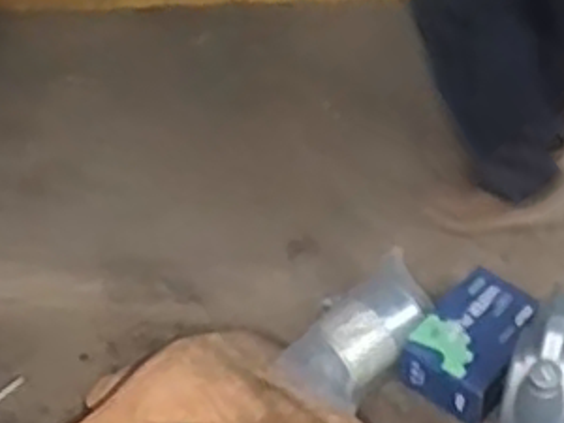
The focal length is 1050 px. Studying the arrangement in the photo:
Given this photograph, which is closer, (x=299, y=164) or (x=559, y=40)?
(x=559, y=40)

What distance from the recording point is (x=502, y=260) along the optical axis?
5.961 ft

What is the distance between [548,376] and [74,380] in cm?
81.0

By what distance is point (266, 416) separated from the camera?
1.69 meters

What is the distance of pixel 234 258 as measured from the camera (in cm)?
184.9

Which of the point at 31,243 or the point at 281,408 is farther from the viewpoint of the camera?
the point at 31,243

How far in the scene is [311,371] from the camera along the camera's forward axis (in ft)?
5.42

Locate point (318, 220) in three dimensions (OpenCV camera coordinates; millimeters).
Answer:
(64, 17, 1831)

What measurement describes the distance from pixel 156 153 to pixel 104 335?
1.225ft

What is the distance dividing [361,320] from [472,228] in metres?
0.27

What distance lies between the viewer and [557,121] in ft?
5.99

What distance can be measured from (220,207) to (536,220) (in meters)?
0.56

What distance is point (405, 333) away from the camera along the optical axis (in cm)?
169.8

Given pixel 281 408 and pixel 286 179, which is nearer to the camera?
pixel 281 408

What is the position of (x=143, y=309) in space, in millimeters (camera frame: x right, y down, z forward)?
(-241, 171, 1839)

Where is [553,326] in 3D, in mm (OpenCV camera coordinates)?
(375, 158, 1438)

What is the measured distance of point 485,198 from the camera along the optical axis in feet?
5.93

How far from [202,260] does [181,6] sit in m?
0.78

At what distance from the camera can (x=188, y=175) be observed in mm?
1950

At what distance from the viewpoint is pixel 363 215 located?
5.924 feet

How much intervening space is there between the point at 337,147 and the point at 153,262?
38.6 cm
